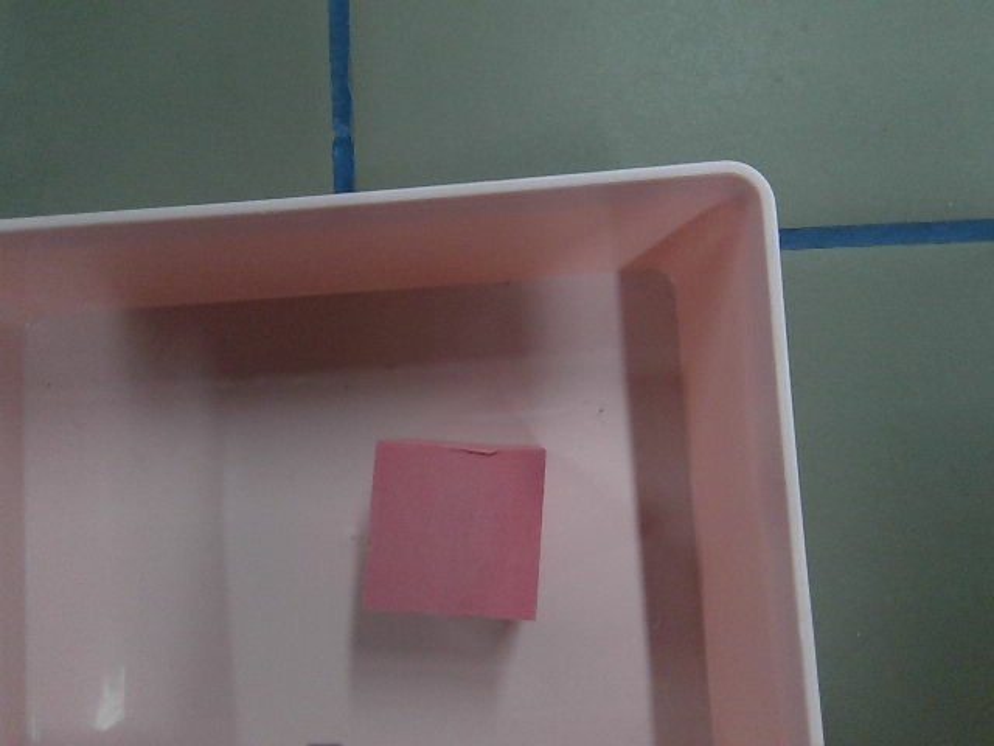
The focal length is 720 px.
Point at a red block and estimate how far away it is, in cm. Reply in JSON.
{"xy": [457, 508], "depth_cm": 26.1}
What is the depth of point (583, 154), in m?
0.33
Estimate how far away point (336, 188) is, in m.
0.34
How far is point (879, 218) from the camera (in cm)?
32.6
